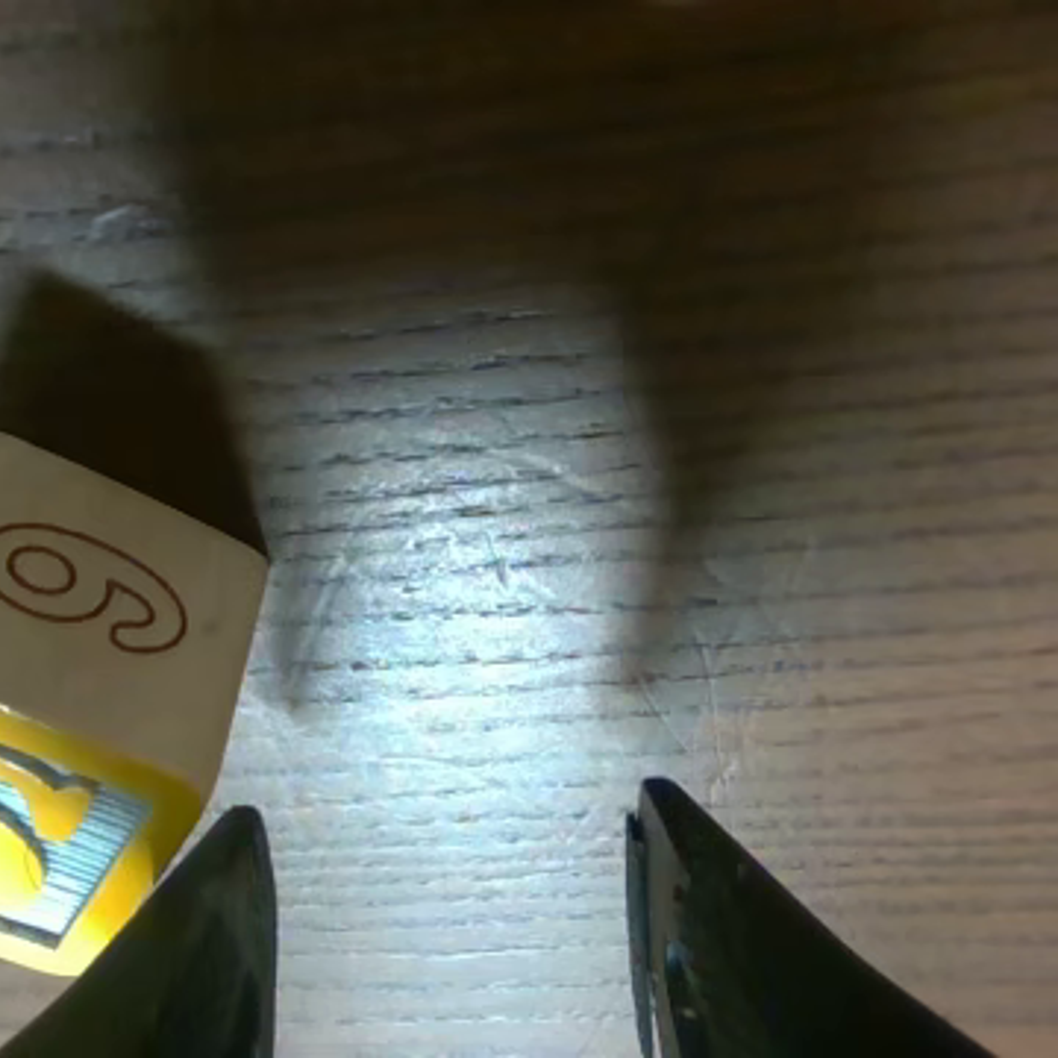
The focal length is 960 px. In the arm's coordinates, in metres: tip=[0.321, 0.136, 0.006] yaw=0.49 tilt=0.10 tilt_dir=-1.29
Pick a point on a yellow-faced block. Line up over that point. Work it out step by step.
Yellow-faced block: at (1, 745)
Where the gripper would land: (428, 750)
Offset right in the image ≈ -0.030 m
Offset up in the image ≈ 0.029 m
Image right, in the arm's axes = (cos(yaw), sin(yaw)) = (cos(0.49), sin(0.49)) = (0.882, 0.471)
Image up, in the arm's axes = (-sin(yaw), cos(yaw)) = (-0.471, 0.882)
Move = offset right * image right + offset up * image up = -0.030 * (0.882, 0.471) + 0.029 * (-0.471, 0.882) = (-0.040, 0.011) m
New position = tip + move = (0.321, 0.136) + (-0.040, 0.011) = (0.281, 0.147) m
Length of the move = sqrt((-0.040)^2 + 0.011^2) = 0.041 m
Lined up already (within 0.02 m)? 0.041 >= 0.02, so no
